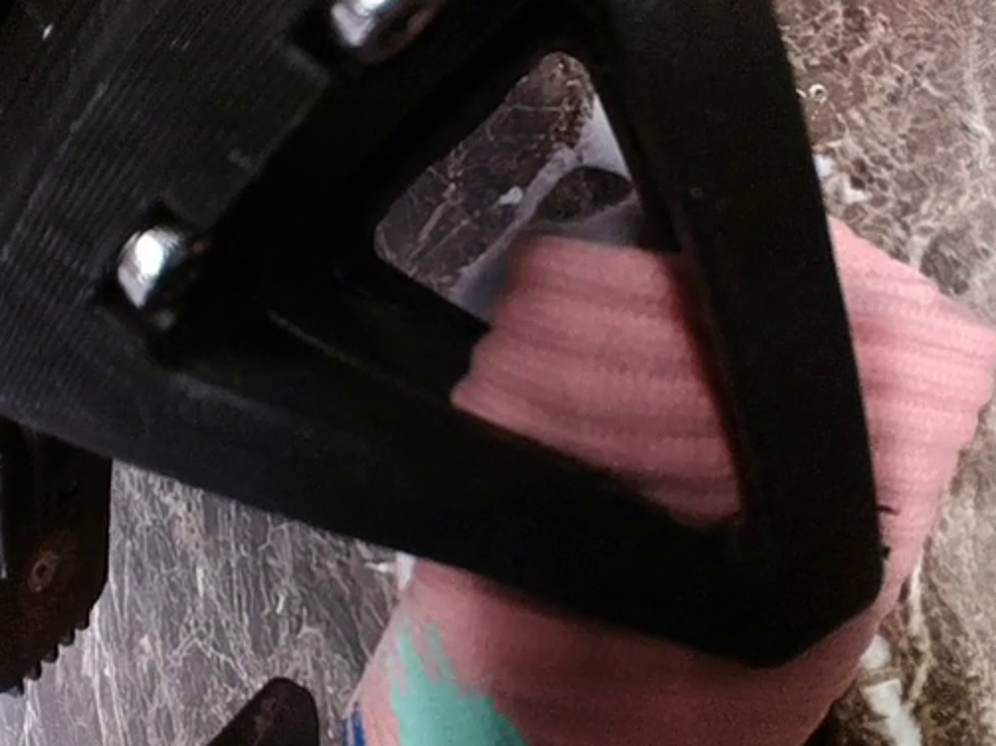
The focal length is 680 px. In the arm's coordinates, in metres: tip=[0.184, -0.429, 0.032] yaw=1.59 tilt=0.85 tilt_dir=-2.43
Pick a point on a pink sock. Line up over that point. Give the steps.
Pink sock: pixel (501, 707)
Going straight down, the gripper lands at: (494, 708)
Offset right in the image ~ 0.021 m
Offset up in the image ~ 0.013 m
Image right, in the arm's axes = (cos(yaw), sin(yaw)) = (cos(1.59), sin(1.59)) = (-0.019, 1.000)
Image up, in the arm's axes = (-sin(yaw), cos(yaw)) = (-1.000, -0.019)
Move = offset right * image right + offset up * image up = 0.021 * (-0.019, 1.000) + 0.013 * (-1.000, -0.019) = (-0.013, 0.021) m
New position = tip + move = (0.184, -0.429) + (-0.013, 0.021) = (0.171, -0.408) m
Length of the move = sqrt((-0.013)**2 + 0.021**2) = 0.025 m
Lined up before moving (within 0.02 m)? 0.025 >= 0.02, so no
